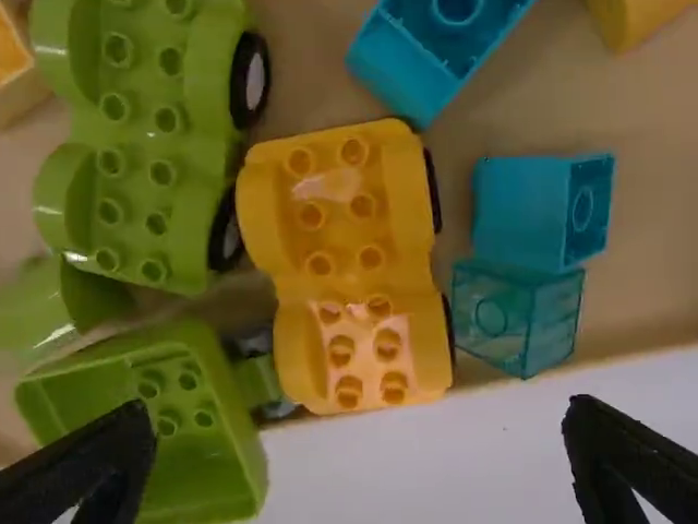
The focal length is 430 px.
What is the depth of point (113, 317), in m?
0.160
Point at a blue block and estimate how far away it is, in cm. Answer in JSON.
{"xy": [515, 316], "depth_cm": 13.6}
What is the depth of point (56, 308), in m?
0.141
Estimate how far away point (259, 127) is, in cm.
14.9
